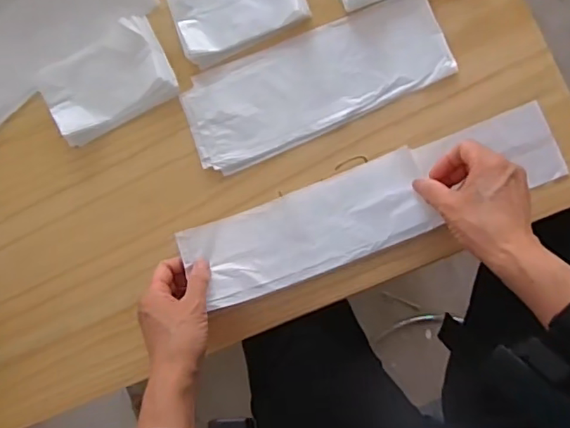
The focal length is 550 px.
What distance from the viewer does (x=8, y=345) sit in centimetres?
58.0

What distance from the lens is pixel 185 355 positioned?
453mm

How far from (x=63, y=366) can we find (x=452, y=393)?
41.2 centimetres

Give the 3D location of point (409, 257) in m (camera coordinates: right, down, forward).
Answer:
(0.118, 0.042, 0.529)

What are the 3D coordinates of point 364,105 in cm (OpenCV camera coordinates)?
(7.7, -10.5, 53.7)

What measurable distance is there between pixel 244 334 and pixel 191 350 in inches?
4.03

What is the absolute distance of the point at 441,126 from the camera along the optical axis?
1.750 ft

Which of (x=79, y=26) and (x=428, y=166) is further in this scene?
(x=79, y=26)

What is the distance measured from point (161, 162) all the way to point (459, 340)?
0.370m

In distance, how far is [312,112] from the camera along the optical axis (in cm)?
54.3

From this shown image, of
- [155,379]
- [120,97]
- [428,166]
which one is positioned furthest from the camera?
[120,97]

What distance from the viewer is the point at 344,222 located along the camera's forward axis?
1.729 ft

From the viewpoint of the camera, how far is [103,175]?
0.573m

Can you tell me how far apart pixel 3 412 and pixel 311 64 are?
1.574 ft

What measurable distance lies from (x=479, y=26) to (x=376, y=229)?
21.3 centimetres

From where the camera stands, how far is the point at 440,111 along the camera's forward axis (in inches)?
21.04

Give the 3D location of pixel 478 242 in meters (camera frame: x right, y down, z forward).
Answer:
(0.149, 0.022, 0.432)

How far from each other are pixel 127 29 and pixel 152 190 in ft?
0.536

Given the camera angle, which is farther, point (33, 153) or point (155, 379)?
point (33, 153)

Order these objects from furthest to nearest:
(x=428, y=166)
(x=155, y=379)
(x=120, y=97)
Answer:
1. (x=120, y=97)
2. (x=428, y=166)
3. (x=155, y=379)

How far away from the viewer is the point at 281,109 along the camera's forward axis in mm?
549

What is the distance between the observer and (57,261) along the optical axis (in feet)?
1.918
